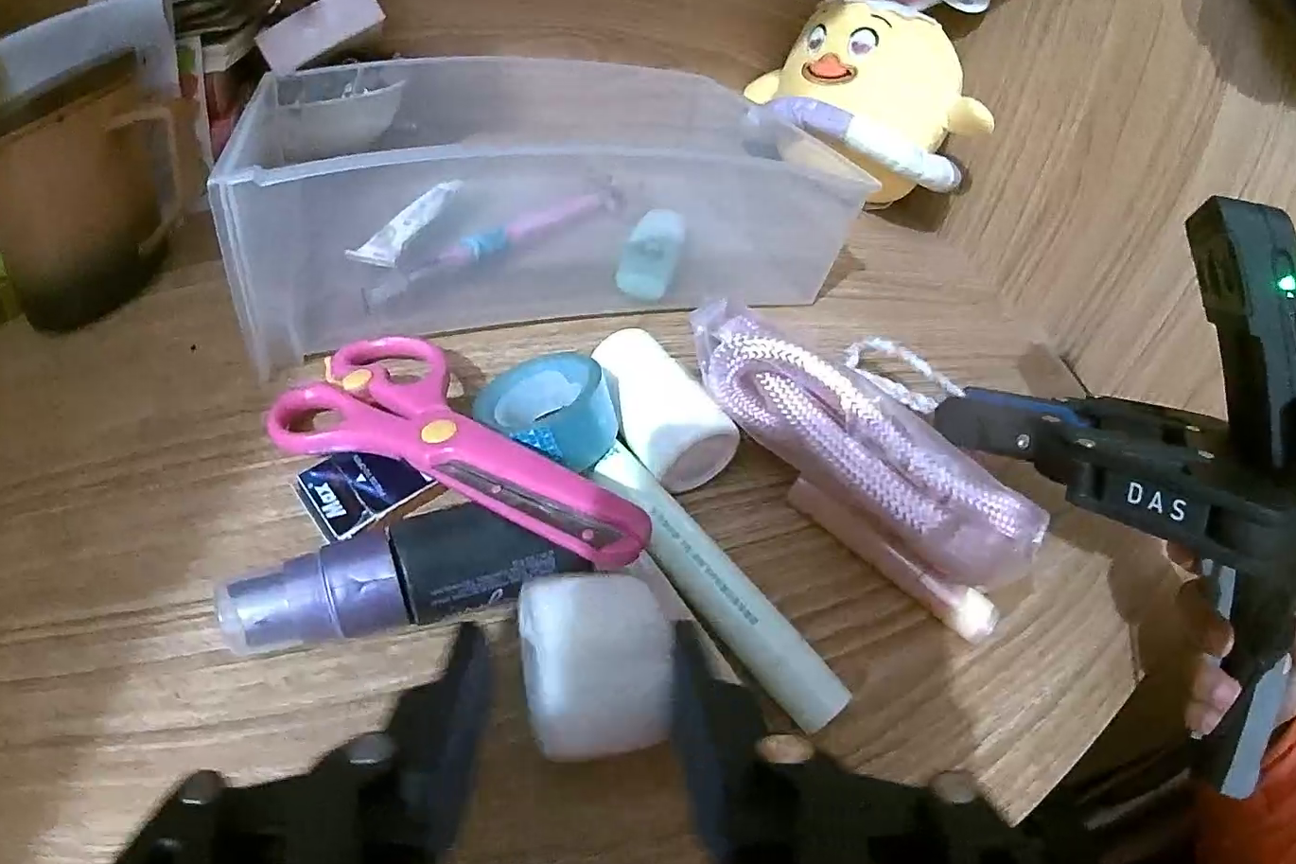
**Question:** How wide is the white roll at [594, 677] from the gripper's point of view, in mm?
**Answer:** roughly 28mm

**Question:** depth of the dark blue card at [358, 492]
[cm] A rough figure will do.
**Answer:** roughly 15cm

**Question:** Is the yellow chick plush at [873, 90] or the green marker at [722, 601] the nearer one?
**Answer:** the green marker

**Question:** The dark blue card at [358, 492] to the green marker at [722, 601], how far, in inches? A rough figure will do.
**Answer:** roughly 4in

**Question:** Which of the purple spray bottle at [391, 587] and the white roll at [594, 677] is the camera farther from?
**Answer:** the purple spray bottle

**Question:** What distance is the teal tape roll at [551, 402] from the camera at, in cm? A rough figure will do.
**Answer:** roughly 17cm

